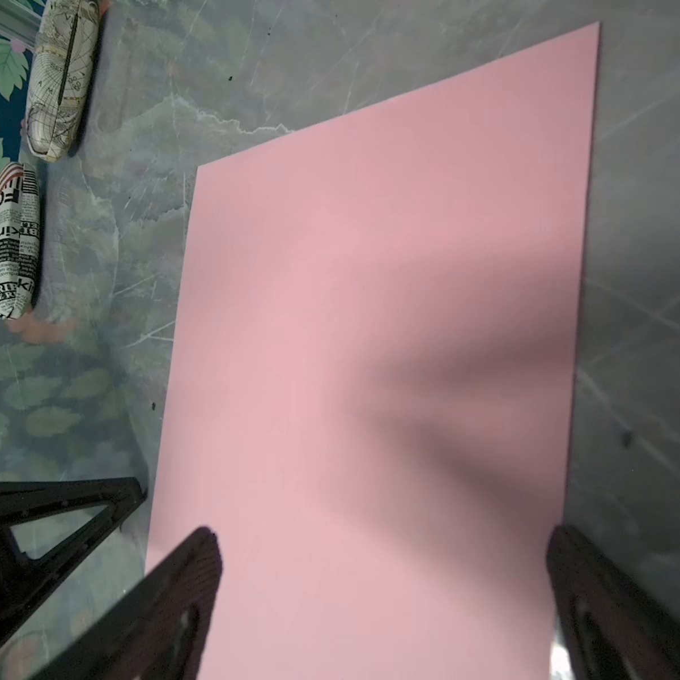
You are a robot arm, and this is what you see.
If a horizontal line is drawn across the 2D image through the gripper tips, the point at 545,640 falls below it.
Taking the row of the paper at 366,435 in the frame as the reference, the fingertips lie below it.
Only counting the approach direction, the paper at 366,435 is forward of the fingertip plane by 0.04 m.
